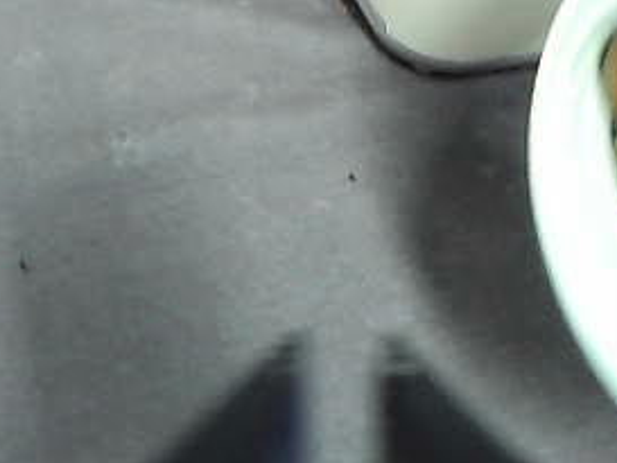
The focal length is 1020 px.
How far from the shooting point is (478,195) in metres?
0.470

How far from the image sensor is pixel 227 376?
41.2cm

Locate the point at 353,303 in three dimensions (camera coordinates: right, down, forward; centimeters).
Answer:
(1.9, 3.0, 43.4)

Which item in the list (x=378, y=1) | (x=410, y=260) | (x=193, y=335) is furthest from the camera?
(x=378, y=1)

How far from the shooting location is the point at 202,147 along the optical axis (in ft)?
1.530

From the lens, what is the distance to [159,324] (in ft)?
1.376

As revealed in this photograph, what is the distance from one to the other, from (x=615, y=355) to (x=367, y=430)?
0.138 meters

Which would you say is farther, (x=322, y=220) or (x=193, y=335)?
(x=322, y=220)

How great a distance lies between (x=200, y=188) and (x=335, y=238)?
0.210 ft

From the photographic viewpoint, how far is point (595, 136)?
34.0 centimetres

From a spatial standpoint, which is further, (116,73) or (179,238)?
(116,73)

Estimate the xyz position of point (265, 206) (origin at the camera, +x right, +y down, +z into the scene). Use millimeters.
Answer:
(-19, -11, 454)

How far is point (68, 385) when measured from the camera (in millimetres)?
402

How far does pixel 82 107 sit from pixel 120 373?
0.132 meters

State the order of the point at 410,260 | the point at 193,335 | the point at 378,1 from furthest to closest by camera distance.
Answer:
the point at 378,1 > the point at 410,260 > the point at 193,335

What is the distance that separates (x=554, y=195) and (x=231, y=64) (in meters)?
0.233

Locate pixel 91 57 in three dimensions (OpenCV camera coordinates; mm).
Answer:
(-103, -83, 485)

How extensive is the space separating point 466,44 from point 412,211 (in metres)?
0.086

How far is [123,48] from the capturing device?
0.490 meters

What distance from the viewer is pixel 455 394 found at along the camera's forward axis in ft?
1.373

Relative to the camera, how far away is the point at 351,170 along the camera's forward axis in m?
0.469

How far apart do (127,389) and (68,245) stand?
2.73 inches
